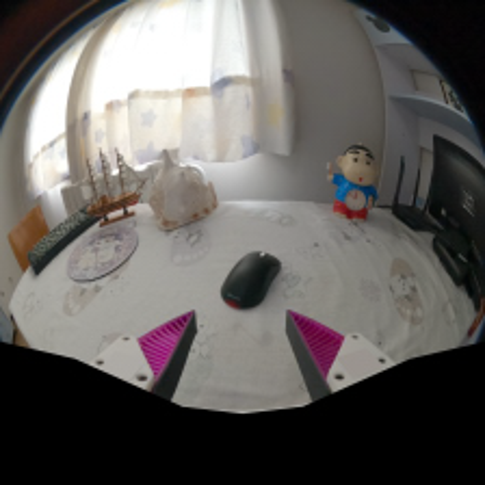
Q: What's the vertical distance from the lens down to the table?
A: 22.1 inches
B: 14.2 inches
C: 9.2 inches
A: C: 9.2 inches
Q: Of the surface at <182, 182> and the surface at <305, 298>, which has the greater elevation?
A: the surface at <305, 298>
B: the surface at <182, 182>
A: B: the surface at <182, 182>
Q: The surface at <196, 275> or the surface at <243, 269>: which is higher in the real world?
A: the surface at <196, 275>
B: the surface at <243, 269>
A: B: the surface at <243, 269>
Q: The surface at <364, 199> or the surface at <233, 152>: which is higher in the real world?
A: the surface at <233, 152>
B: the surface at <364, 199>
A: A: the surface at <233, 152>
